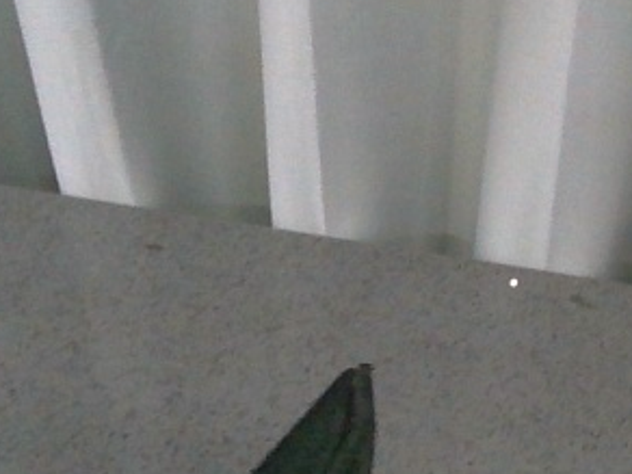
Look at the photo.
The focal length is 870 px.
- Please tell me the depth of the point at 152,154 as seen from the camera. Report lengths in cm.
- 61.9 cm
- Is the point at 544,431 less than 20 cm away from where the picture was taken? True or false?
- false
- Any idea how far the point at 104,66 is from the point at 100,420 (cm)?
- 22.4 cm
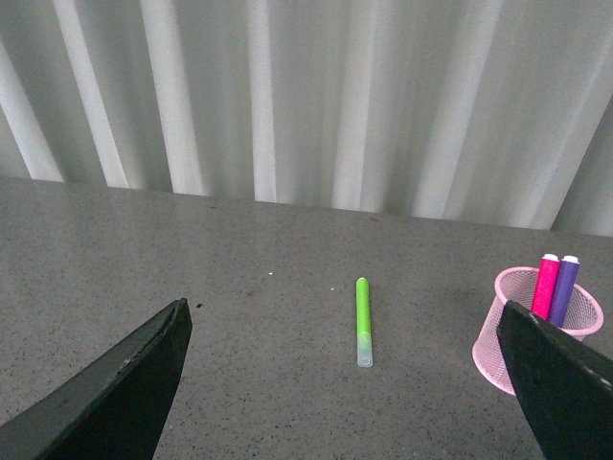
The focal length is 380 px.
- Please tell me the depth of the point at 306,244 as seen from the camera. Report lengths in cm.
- 58.8 cm
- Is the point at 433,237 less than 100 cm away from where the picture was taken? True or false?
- true
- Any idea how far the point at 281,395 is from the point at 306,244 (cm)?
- 26.5 cm
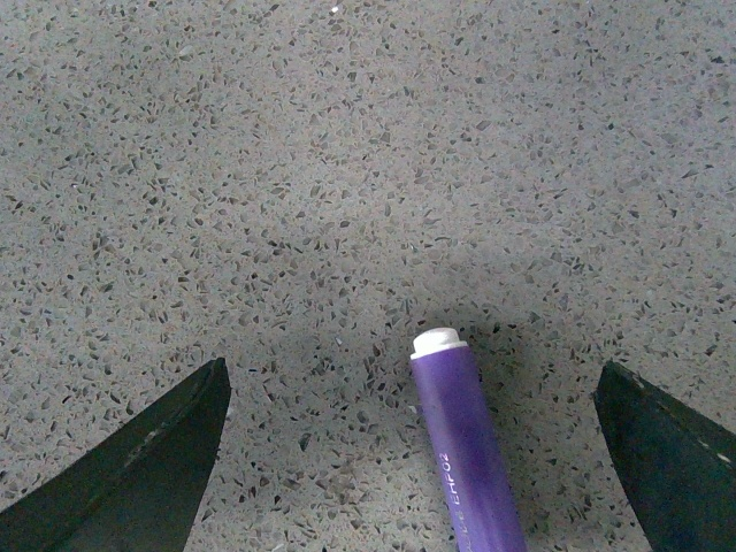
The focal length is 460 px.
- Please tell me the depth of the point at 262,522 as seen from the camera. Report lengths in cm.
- 11.6 cm
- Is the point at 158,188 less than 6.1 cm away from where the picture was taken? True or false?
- false
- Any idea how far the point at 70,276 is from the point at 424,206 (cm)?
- 10.9 cm
